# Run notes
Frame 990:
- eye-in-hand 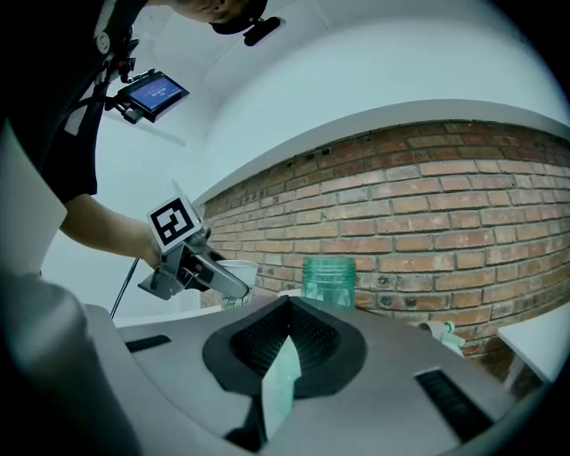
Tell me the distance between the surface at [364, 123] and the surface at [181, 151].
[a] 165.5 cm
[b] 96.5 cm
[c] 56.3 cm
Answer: [a] 165.5 cm
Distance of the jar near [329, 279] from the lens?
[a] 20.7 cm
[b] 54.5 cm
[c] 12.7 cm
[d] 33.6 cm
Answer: [c] 12.7 cm
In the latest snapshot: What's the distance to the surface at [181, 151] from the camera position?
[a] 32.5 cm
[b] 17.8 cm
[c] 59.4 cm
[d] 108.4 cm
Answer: [d] 108.4 cm
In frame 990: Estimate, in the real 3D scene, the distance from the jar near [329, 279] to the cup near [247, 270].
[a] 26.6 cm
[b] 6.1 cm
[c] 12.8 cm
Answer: [c] 12.8 cm
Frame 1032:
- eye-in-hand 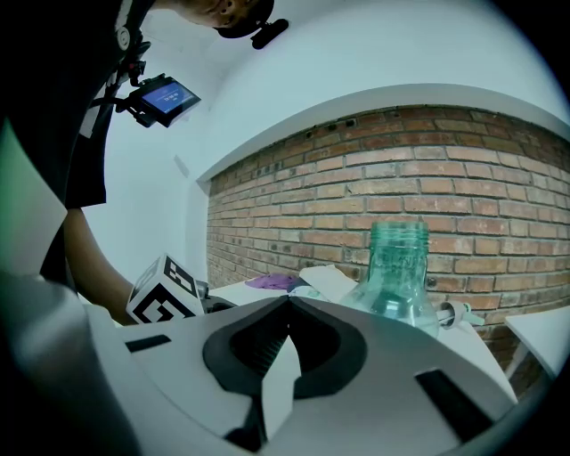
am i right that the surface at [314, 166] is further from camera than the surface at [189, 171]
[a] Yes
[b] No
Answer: [b] No
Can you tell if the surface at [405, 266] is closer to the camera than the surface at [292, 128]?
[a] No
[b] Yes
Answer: [b] Yes
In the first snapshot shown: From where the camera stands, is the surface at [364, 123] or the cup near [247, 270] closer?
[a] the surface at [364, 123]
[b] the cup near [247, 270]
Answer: [b] the cup near [247, 270]
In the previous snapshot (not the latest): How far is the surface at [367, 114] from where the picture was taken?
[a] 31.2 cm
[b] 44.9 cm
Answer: [a] 31.2 cm
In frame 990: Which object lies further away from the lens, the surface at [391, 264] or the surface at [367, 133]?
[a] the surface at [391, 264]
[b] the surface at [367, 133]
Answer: [b] the surface at [367, 133]
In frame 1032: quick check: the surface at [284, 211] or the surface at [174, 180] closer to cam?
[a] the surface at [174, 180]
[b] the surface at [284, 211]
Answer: [b] the surface at [284, 211]
